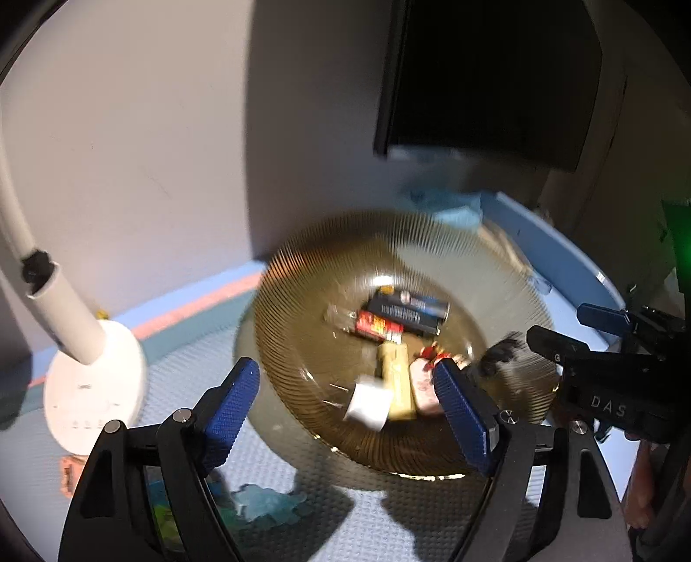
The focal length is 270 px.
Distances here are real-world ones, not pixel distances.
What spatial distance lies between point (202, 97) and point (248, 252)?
19.3cm

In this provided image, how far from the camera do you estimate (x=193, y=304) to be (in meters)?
0.26

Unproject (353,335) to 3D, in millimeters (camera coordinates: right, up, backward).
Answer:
(8, -53, -256)

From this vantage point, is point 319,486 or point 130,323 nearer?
point 319,486

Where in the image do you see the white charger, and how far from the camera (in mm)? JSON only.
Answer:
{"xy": [369, 402], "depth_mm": 164}

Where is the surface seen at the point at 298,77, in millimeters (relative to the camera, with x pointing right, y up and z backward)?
(-46, 205, -209)

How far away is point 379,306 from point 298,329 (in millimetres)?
89

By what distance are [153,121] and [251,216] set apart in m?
0.16

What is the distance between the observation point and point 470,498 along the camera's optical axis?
146 mm

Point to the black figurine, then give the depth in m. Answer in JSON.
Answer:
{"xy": [500, 356], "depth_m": 0.203}

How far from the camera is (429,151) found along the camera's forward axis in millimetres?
228

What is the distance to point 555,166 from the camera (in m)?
0.47

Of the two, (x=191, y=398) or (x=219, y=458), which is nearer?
(x=219, y=458)

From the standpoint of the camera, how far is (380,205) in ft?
1.31

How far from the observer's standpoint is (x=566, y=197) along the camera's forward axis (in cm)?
105.0

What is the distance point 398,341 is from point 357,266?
0.320ft

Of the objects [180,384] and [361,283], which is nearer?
[180,384]

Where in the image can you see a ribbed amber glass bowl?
(303, 277)

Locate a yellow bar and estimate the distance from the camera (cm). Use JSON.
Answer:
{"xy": [397, 378], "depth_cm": 21.2}

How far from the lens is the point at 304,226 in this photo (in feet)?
1.12

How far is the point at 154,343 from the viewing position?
8.48 inches
